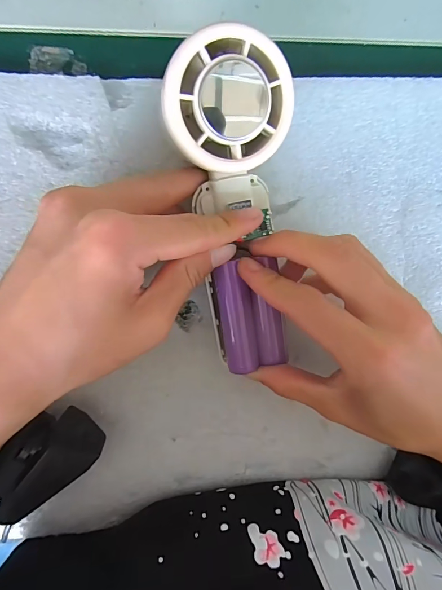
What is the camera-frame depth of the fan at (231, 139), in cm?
17.9
